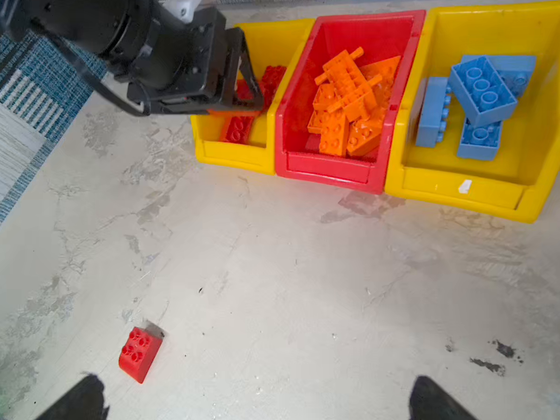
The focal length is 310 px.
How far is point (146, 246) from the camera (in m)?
0.430
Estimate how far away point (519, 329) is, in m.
0.254
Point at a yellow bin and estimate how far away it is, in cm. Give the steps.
Location: (504, 187)
Edge pixels: (469, 209), (510, 5)
Span in the image = √((510 - 469)² + (209 - 5)²) = 208 px
Actual span ≈ 18.1 cm
Distance from the camera = focal length · actual span / span in the image = 310 · 18.1 / 208 = 27.0 cm
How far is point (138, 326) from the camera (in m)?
0.383
